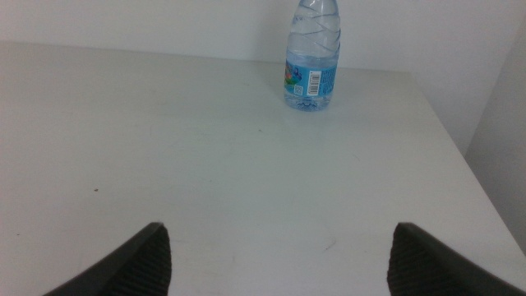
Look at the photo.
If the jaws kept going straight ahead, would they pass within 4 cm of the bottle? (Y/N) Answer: N
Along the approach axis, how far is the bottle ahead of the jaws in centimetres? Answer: 35.6 cm
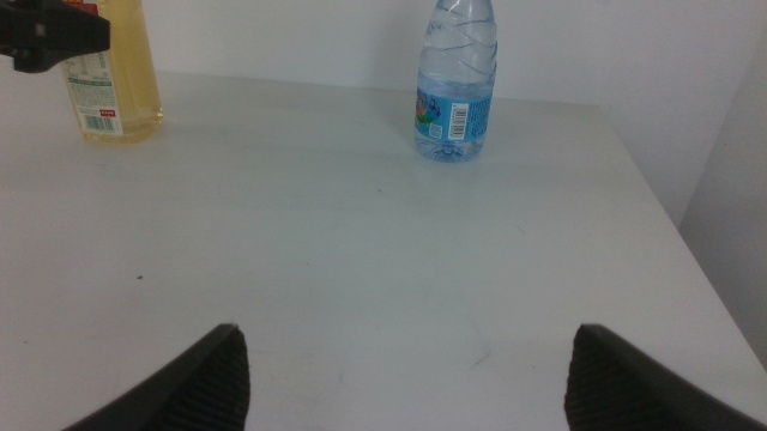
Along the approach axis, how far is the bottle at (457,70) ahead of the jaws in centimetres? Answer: 35.5 cm
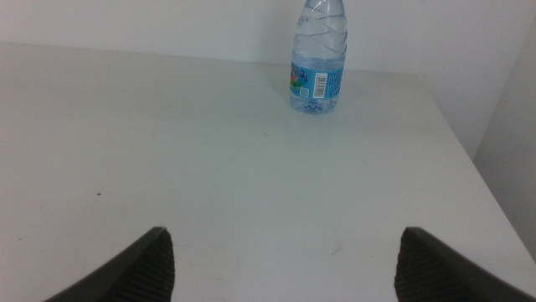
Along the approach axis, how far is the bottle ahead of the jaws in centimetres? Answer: 35.5 cm
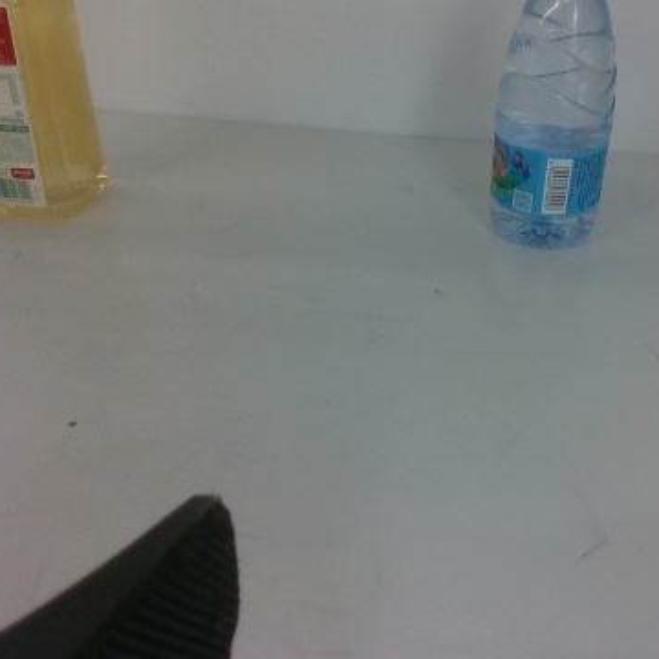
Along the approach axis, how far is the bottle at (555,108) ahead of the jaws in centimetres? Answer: 35.5 cm
